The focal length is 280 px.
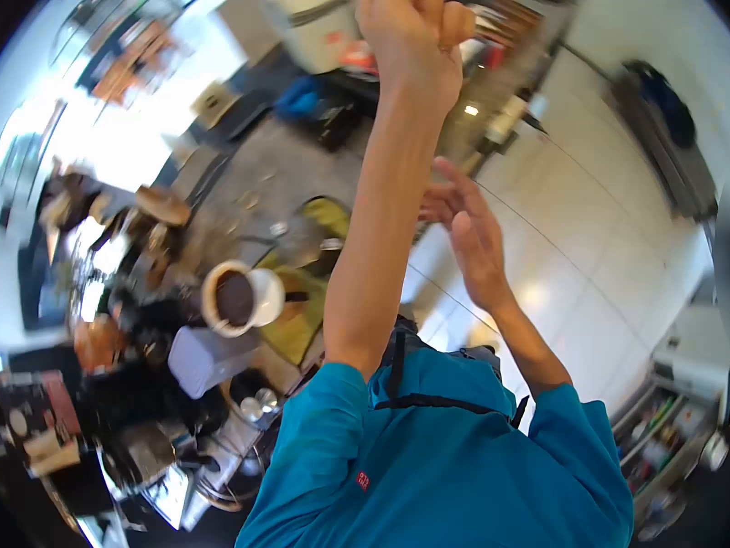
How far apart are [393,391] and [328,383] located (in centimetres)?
28.5

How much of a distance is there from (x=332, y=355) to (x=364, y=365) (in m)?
0.033

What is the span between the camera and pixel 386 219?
19.6 cm

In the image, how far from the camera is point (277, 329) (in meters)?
0.589

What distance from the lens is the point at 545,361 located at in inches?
11.66

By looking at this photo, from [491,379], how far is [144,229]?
91.5 cm

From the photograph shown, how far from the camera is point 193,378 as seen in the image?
1.330 feet

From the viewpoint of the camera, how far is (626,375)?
44.79 inches

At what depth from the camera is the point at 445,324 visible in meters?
1.443

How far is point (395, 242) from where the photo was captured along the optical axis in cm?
21.1

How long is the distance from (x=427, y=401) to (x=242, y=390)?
434 mm

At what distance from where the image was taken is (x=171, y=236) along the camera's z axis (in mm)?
674

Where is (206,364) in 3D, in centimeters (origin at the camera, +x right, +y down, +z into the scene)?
(-27.4, 15.4, 40.8)

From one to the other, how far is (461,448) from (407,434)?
7.4cm

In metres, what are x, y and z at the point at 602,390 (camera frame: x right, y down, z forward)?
(1.482, 0.731, 1.162)

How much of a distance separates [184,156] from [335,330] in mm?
812

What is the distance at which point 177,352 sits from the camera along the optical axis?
415 millimetres

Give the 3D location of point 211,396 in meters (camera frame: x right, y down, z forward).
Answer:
(-0.379, 0.296, 0.562)
